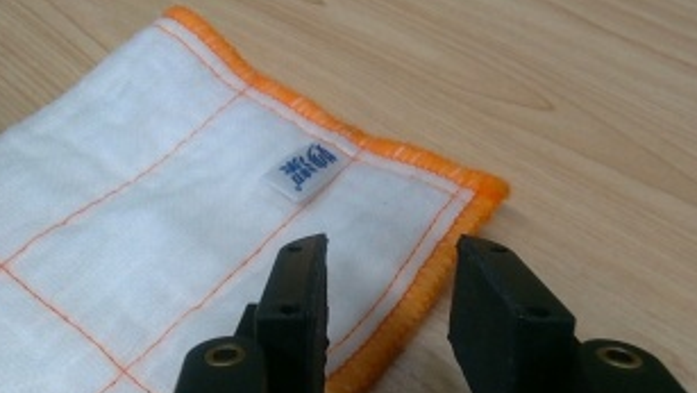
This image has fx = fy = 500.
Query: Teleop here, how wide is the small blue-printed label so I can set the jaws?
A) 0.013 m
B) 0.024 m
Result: A
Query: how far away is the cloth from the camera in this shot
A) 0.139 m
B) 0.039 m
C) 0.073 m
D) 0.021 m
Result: A
